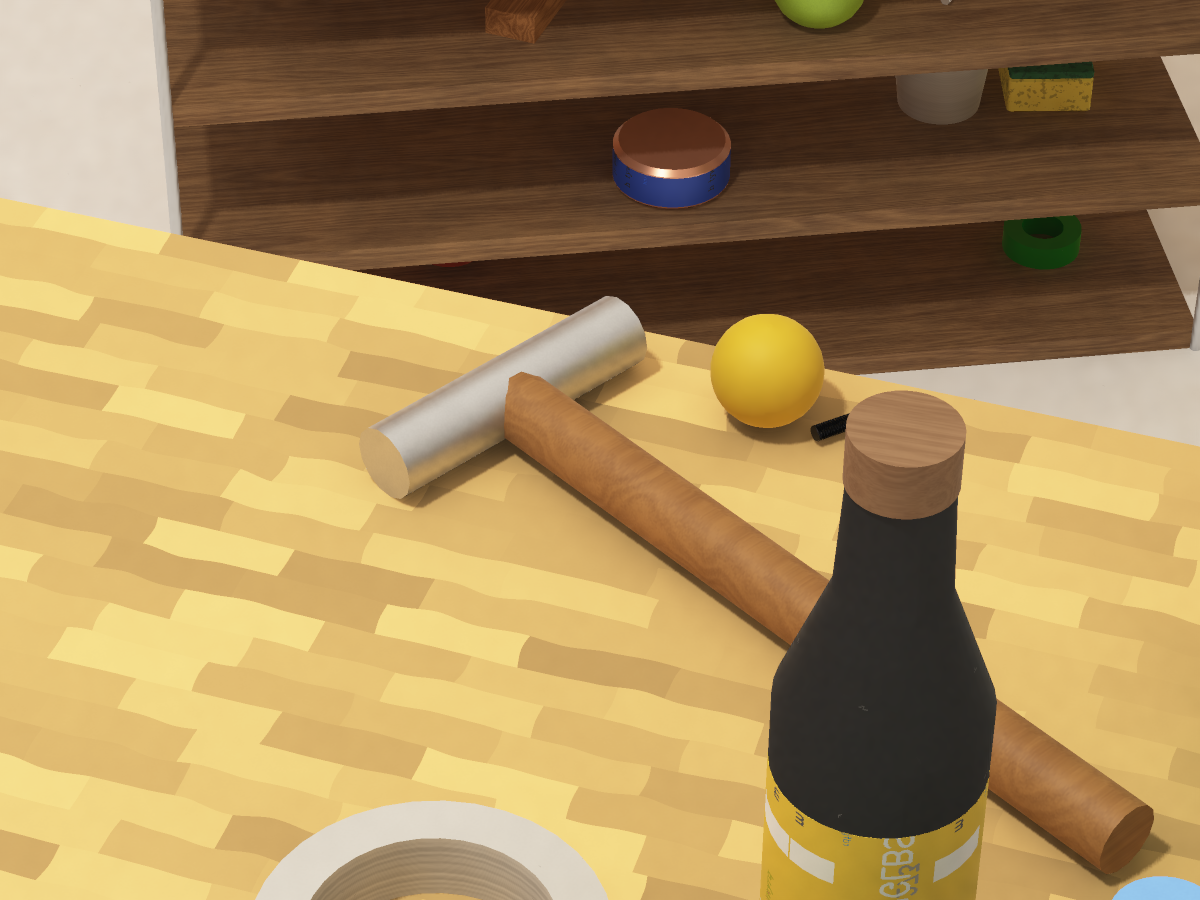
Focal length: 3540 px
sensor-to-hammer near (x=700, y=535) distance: 1166 mm.
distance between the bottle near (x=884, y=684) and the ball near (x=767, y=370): 318 mm.
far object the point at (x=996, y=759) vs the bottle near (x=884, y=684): The point at (x=996, y=759).
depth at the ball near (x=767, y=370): 1217 mm.
